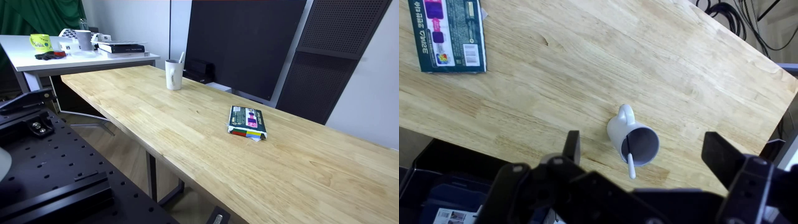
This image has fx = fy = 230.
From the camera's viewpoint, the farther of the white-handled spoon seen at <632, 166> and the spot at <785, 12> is the spot at <785, 12>.
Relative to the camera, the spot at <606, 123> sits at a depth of 55.8 centimeters.
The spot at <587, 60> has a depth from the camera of 51.1 centimeters.
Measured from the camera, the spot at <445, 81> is 45.5 centimeters away.
